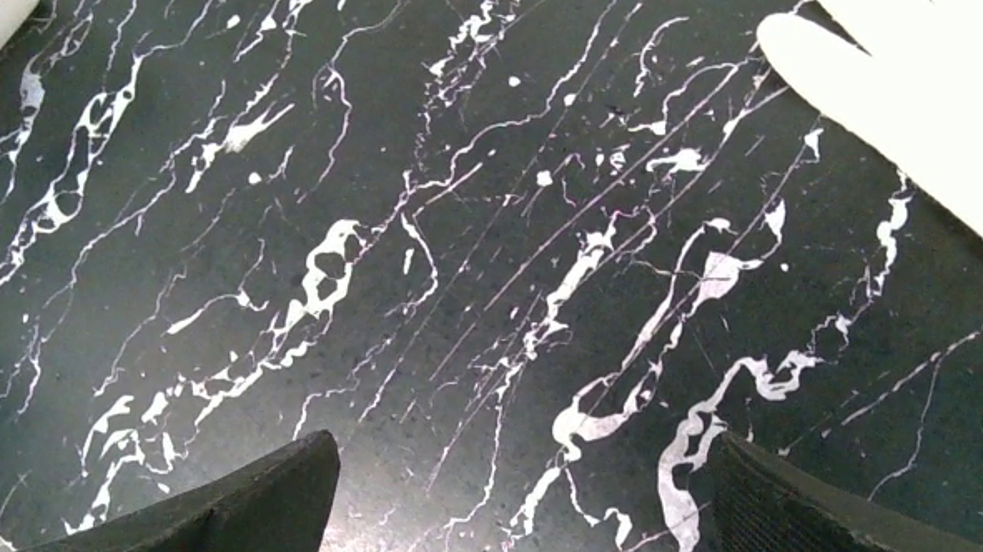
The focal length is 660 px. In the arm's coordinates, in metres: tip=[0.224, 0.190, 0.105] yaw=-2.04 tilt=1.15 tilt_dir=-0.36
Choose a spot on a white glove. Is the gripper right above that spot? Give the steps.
White glove: at (955, 92)
Going straight down, the gripper lands at: (585, 481)
Error right in the picture ≈ 0.136 m
Error up in the picture ≈ 0.133 m
Picture right, in the arm's axes = (cos(yaw), sin(yaw)) = (cos(-2.04), sin(-2.04)) = (-0.452, -0.892)
Picture up, in the arm's axes = (-sin(yaw), cos(yaw)) = (0.892, -0.452)
Move = error right × picture right + error up × picture up = 0.136 × (-0.452, -0.892) + 0.133 × (0.892, -0.452) = (0.057, -0.181) m
Target = tip + move = (0.224, 0.190) + (0.057, -0.181) = (0.281, 0.009) m
Length of the move = √(0.057² + (-0.181)²) = 0.190 m
Lined up (within 0.02 m)? 0.190 ≥ 0.02, so no
